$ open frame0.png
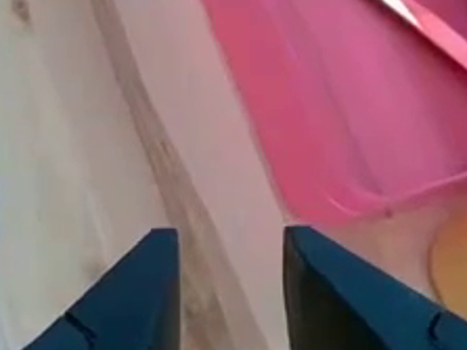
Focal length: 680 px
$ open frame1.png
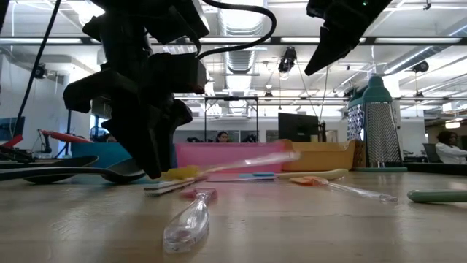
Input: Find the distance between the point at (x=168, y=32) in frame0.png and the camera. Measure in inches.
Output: roughly 13.7 inches
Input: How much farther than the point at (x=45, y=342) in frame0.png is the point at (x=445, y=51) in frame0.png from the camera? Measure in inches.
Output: roughly 12.6 inches
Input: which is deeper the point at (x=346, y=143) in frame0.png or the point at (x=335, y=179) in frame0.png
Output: the point at (x=346, y=143) in frame0.png
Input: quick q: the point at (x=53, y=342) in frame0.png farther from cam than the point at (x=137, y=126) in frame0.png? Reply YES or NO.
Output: NO
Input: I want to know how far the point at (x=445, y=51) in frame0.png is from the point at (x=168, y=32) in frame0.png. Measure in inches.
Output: roughly 6.2 inches
